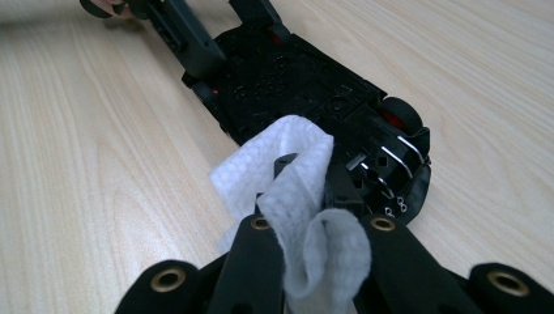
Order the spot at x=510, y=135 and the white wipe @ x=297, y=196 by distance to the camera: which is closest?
It looks like the white wipe @ x=297, y=196 is nearer.
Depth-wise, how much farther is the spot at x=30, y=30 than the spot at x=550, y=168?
My estimate is 89 millimetres.
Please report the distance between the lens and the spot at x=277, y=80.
Looks like 155 millimetres.
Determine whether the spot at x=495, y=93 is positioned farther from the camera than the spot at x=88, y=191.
yes
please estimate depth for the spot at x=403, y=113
Roughly 102 millimetres from the viewpoint.
